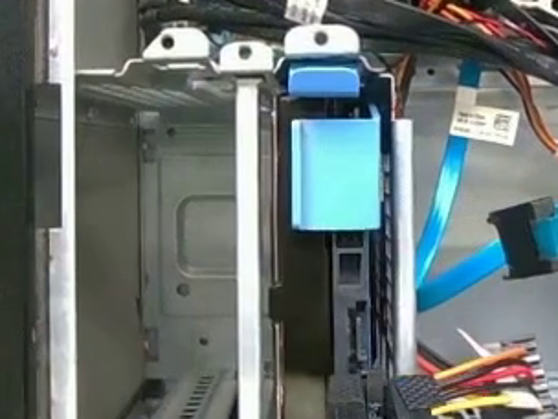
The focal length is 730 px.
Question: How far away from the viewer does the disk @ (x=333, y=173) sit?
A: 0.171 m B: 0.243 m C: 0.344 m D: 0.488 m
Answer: A

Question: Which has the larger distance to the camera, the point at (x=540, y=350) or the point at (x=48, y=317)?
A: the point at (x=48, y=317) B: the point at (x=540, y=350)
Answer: B

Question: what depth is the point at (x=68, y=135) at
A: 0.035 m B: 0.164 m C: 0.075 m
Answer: B

